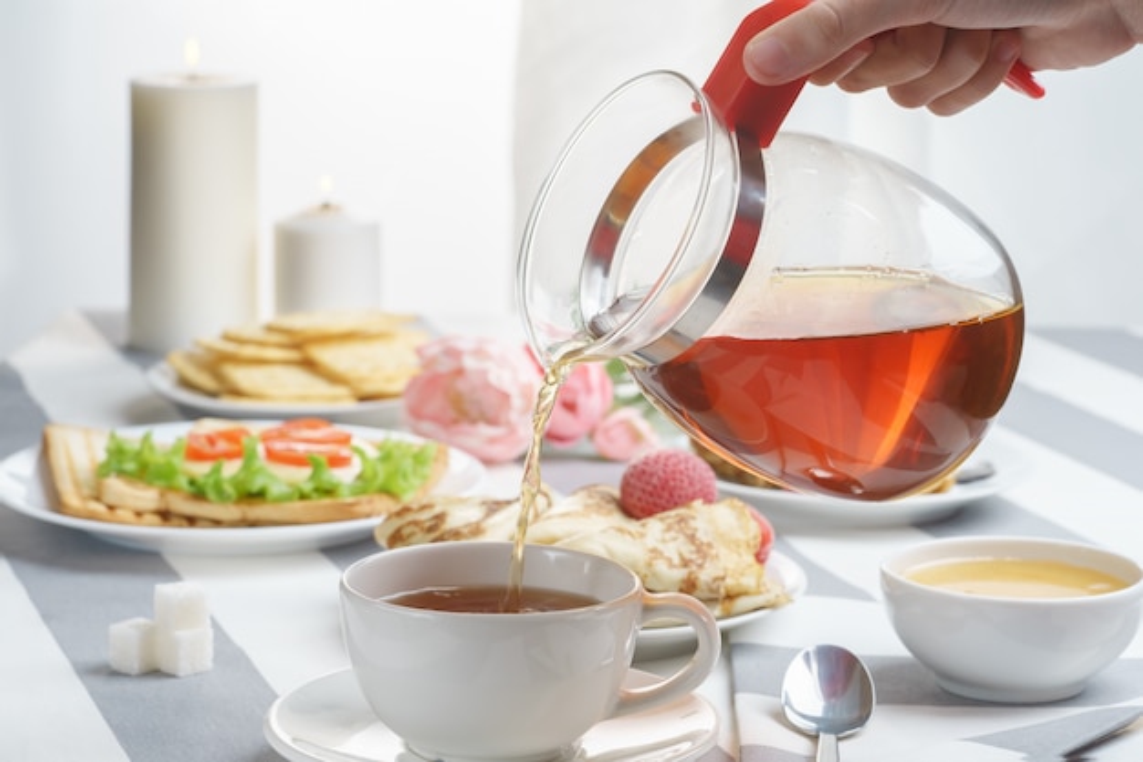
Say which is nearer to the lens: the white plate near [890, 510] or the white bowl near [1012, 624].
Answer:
the white bowl
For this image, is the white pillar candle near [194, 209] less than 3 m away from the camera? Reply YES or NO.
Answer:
YES
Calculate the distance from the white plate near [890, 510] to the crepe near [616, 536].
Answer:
0.19 m
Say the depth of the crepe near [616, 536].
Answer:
1.14 m
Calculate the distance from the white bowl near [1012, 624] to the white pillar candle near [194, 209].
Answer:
0.81 m
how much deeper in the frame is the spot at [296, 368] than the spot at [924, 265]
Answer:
0.57 m
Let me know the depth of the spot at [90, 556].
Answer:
1.23 m
